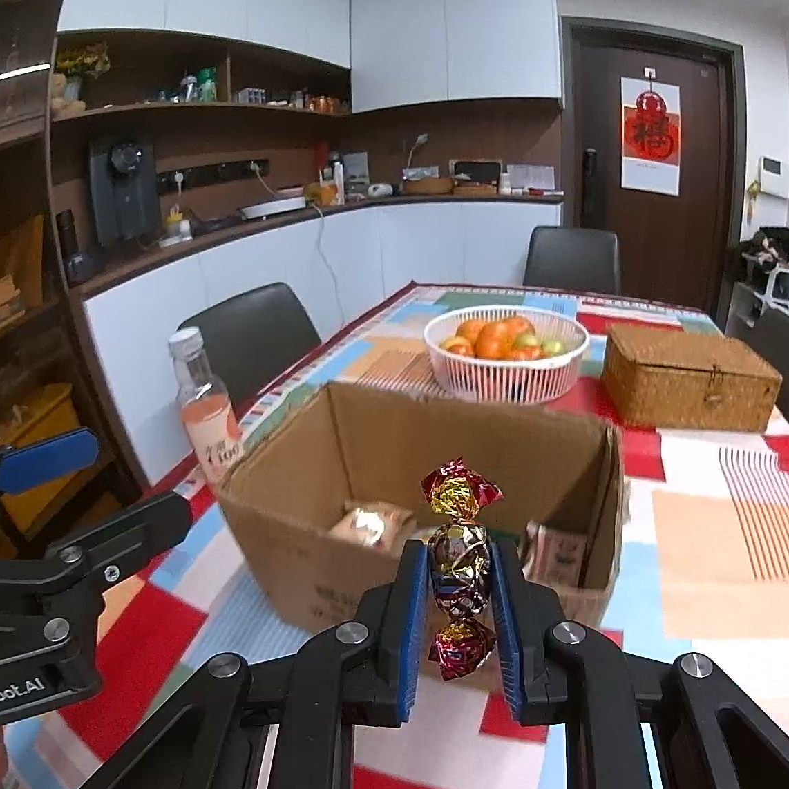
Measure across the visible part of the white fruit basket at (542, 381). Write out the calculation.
Actual size ≈ 21.7 cm
Edges: (427, 350), (581, 357)
Size in the image = √((581 - 427)² + (357 - 350)²) = 154 px
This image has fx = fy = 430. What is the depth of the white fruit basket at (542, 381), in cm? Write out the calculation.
Depth = focal length × actual size / size in the image = 430 × 21.7 / 154 = 60.6 cm
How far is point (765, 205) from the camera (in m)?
1.564
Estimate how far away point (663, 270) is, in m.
2.128
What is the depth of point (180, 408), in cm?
39.9
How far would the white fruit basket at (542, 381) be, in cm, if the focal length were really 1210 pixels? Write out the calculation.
Depth = focal length × actual size / size in the image = 1210 × 21.7 / 154 = 170.5 cm
